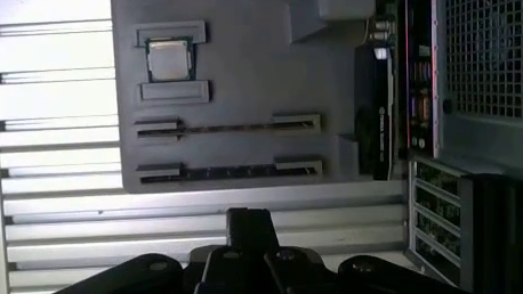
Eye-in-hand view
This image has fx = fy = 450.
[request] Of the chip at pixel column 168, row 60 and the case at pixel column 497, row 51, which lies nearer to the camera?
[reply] case
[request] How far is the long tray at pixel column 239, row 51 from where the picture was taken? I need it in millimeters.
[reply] 362
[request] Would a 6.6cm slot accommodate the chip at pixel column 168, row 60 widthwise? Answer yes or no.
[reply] Yes
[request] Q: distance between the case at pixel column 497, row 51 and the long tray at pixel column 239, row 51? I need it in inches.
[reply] 7.1
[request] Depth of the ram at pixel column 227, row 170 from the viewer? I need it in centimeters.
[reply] 36.6
